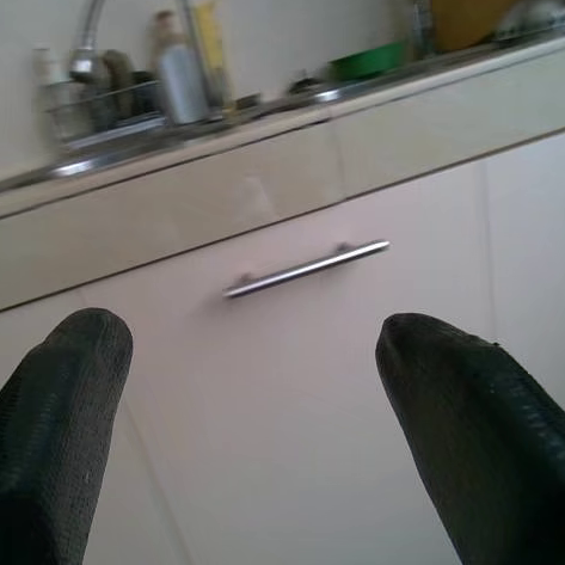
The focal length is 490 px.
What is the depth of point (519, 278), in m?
0.512
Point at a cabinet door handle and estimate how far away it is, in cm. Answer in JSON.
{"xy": [348, 253], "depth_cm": 42.5}
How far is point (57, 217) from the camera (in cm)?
38.2
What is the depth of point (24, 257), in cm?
38.7
